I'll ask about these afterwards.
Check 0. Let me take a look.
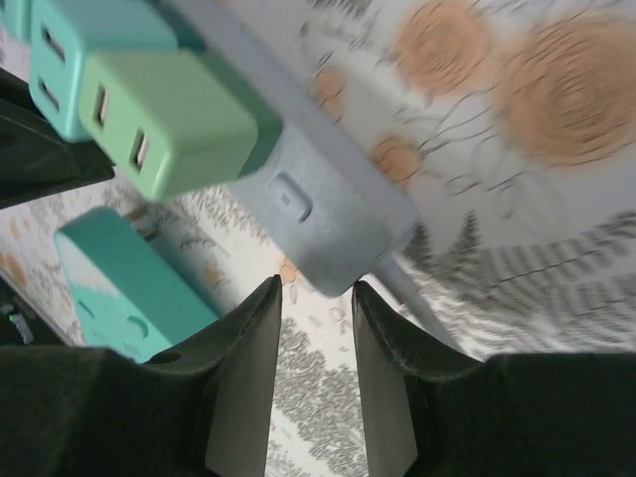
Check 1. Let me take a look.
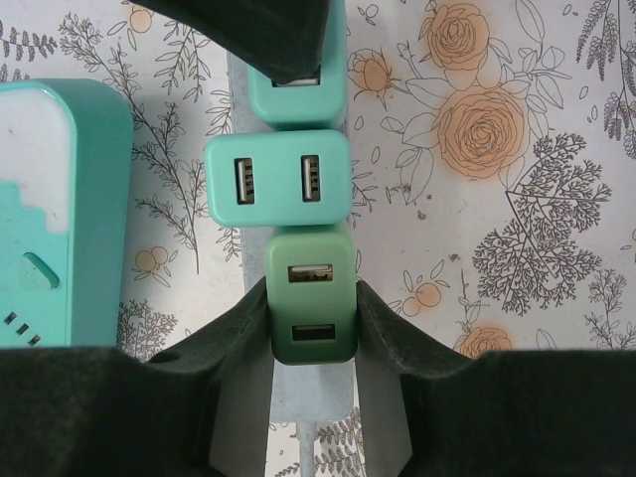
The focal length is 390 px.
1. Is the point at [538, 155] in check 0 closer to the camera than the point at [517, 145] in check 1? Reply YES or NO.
YES
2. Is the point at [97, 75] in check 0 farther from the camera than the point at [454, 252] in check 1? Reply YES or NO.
NO
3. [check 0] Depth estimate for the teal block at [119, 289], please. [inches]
8.1 inches
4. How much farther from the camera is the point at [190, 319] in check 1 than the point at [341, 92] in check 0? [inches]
1.8 inches
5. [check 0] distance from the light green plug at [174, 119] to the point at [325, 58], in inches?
2.7 inches
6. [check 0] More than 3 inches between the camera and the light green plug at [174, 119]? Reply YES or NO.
YES
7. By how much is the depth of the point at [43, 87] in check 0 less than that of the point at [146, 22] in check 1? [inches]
1.5 inches
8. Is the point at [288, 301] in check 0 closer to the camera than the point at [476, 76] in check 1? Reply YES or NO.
NO
